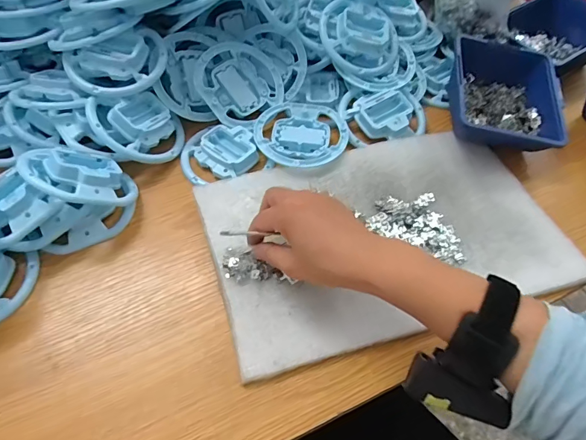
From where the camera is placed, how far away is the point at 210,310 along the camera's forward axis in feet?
1.204

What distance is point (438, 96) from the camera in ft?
1.732

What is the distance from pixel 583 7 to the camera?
1.862 feet

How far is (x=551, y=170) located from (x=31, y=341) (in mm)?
562

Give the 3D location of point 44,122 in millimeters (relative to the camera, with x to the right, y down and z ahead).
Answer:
(-259, -102, 433)

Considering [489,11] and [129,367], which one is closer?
[129,367]

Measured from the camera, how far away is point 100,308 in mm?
361

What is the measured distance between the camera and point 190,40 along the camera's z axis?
0.492 meters

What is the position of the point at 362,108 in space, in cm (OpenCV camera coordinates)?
(8.0, -12.8, 47.9)

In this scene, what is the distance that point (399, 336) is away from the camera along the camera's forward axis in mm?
345

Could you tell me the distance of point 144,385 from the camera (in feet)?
1.074

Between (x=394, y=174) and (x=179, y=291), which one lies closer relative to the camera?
(x=179, y=291)

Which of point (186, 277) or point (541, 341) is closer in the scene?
point (541, 341)

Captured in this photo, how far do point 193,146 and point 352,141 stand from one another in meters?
0.181

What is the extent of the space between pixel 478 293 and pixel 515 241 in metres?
0.164

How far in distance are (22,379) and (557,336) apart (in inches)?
15.15

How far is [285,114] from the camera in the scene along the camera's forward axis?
0.512 metres

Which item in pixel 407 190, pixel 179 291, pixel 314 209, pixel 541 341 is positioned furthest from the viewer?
pixel 407 190

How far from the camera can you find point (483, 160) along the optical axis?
47.0cm

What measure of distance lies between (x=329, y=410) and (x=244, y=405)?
0.216ft

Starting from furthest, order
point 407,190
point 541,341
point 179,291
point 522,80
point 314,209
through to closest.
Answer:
point 522,80, point 407,190, point 179,291, point 314,209, point 541,341

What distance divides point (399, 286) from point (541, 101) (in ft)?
1.105

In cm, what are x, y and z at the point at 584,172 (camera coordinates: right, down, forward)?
(33.8, -5.5, 48.0)
